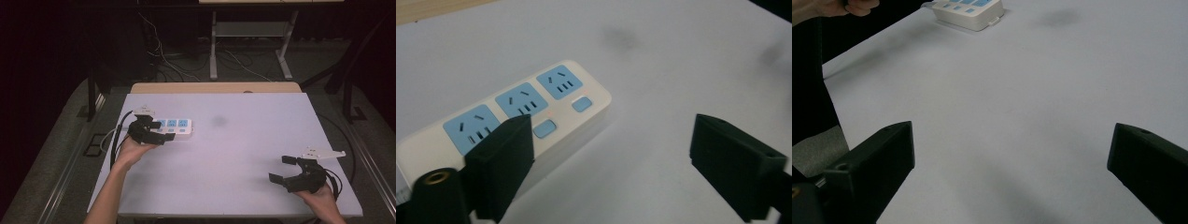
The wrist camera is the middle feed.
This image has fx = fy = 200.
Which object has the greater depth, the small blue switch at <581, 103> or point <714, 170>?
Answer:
the small blue switch at <581, 103>
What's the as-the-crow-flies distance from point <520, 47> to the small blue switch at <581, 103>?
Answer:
127mm
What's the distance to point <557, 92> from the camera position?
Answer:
189mm
